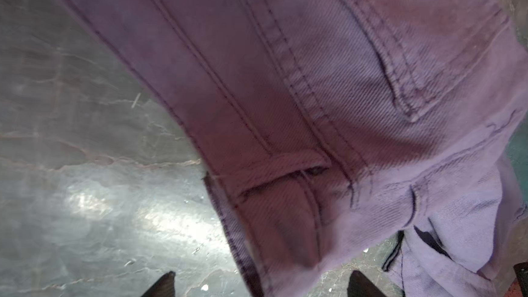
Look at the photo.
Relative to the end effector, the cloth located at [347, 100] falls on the right.
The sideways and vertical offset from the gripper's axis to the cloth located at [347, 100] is 42 mm right and 70 mm up.
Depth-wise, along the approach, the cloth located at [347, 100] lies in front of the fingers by 41 mm.
